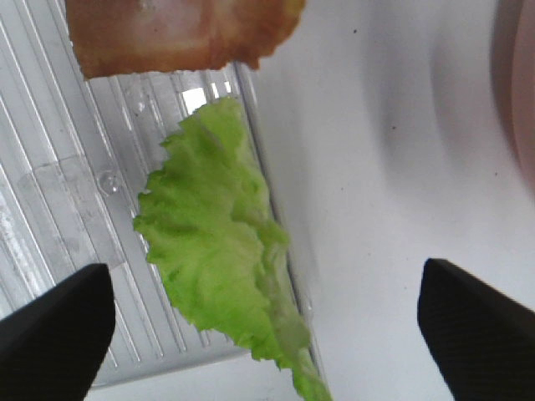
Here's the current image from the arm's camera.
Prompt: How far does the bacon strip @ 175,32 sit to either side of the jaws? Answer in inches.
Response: Left by 1.2 inches

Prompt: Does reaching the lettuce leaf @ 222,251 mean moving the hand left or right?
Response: Left

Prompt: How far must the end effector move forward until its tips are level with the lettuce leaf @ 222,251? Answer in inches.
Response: Approx. 1.7 inches

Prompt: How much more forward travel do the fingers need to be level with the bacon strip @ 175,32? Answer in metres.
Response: Approx. 0.050 metres

